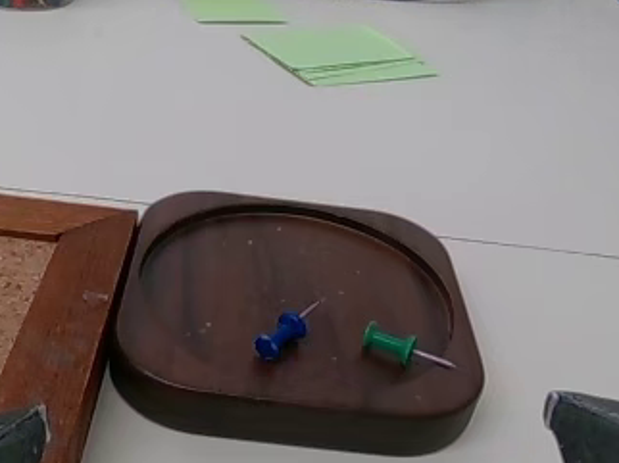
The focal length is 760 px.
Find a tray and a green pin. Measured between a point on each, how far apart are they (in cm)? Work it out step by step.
Tray: at (295, 406), depth ≈ 17.5 cm
Green pin: at (391, 346), depth ≈ 19.1 cm
Difference in the image plane ≈ 2.9 cm
Depth difference = 19.1 - 17.5 = 1.6 cm
Straight-line distance = sqrt(difference in the image plane^2 + depth difference^2) = sqrt(2.9^2 + 1.6^2) = 3.3 cm
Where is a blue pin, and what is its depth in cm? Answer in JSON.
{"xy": [281, 337], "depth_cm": 18.5}
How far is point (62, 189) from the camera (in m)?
0.258
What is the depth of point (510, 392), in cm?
20.7
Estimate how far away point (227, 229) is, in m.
0.233
